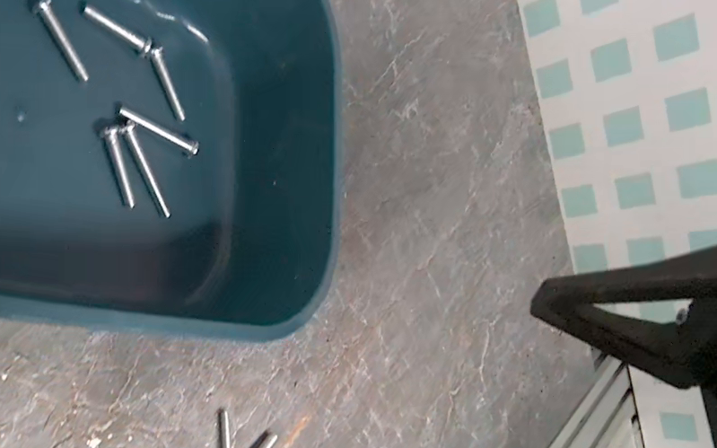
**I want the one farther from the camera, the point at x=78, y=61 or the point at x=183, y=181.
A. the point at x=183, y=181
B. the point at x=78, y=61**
A

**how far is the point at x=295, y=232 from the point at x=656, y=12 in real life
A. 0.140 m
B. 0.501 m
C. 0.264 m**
B

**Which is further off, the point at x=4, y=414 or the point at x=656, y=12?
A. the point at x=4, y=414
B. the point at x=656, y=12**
B

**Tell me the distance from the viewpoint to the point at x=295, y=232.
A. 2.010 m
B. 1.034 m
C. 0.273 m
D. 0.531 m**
C

